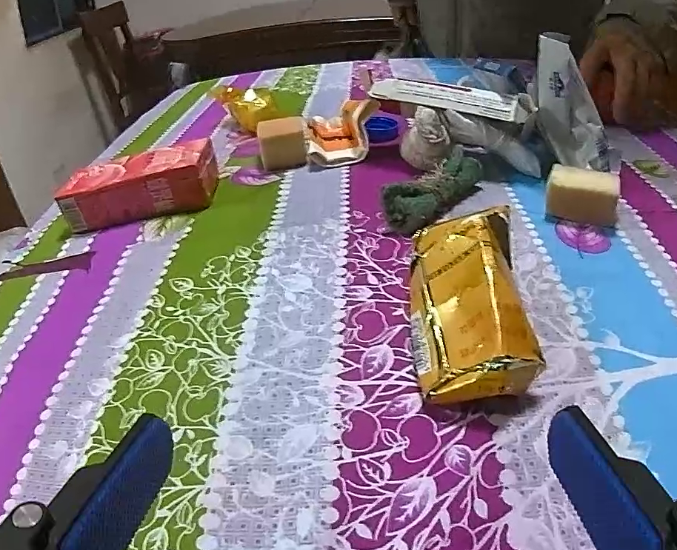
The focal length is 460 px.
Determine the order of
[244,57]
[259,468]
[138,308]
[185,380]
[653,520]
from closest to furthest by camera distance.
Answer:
[653,520], [259,468], [185,380], [138,308], [244,57]

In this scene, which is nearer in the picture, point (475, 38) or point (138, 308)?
point (138, 308)

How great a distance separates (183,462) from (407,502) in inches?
3.62

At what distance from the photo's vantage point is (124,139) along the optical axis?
1.739 ft

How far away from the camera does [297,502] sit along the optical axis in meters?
0.15

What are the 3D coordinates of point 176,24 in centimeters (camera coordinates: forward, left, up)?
(213.9, 91.2, 139.4)

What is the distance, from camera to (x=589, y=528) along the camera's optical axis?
0.254 ft

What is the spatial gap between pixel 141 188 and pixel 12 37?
1628 millimetres

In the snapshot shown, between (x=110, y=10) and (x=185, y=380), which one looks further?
(x=110, y=10)

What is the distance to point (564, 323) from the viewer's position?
20.8 cm

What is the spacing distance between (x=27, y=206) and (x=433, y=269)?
1.69m

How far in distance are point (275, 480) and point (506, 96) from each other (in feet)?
1.02

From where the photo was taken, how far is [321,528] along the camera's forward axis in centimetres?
14.3

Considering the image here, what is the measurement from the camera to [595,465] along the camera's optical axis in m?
0.08

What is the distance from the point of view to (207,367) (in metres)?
0.21

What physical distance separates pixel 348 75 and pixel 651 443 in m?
0.64

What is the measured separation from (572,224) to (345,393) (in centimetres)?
19.8

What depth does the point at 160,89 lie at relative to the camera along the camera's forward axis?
6.712ft

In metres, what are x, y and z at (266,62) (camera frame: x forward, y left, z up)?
(1.314, 0.233, 0.672)

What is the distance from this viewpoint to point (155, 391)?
0.659ft

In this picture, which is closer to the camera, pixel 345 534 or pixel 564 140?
pixel 345 534

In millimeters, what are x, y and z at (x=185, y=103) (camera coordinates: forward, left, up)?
(631, 234, 262)

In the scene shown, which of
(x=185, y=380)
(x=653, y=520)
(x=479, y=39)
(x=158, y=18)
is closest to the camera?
(x=653, y=520)
